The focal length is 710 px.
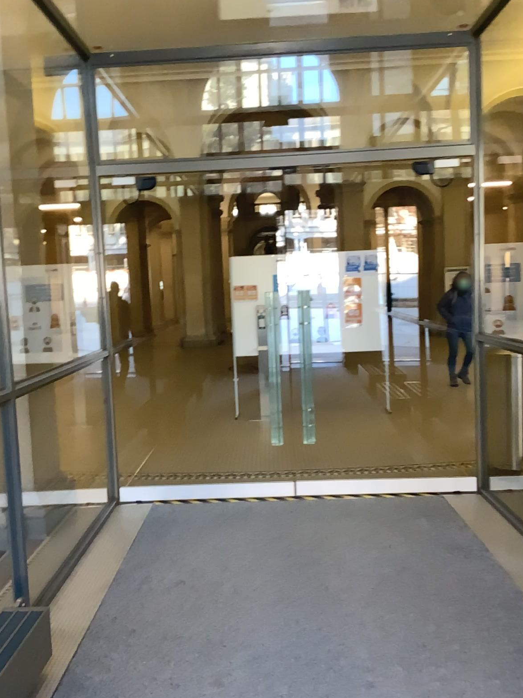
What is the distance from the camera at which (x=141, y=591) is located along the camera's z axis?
370 cm

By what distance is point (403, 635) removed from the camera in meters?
3.15

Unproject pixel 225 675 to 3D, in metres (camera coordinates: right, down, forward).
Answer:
(-0.15, 1.32, 2.89)

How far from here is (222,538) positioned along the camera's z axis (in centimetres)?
445

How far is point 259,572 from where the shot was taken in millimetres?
3905

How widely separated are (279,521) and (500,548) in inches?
54.4

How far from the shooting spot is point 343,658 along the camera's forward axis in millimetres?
2983

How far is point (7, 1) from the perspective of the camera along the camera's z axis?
434cm

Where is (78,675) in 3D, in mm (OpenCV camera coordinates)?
(-750, 1336, 2903)

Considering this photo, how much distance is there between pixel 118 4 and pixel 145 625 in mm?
3308

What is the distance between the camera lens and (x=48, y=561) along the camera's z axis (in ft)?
13.1

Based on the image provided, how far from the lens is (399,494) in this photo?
195 inches

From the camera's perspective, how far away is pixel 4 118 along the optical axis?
4391mm

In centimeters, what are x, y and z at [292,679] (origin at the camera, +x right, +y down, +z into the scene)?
(12, 131, 285)
